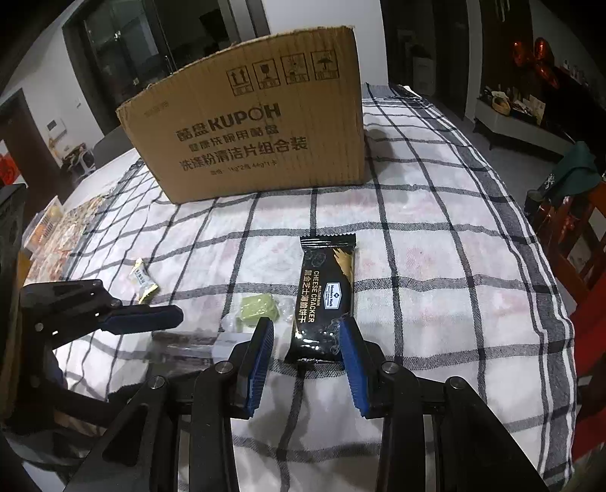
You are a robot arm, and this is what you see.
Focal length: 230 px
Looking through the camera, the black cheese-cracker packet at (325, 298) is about 14.5cm away.
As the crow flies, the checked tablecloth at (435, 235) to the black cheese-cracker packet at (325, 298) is 10.4cm.
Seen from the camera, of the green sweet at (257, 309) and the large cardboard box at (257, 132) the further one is the large cardboard box.
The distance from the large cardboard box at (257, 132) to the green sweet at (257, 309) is 14.2cm.
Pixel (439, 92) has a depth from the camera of 212.7cm.
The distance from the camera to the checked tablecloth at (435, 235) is 16.6cm.
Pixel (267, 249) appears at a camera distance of 18.9cm.
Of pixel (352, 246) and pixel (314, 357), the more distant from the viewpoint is pixel (352, 246).
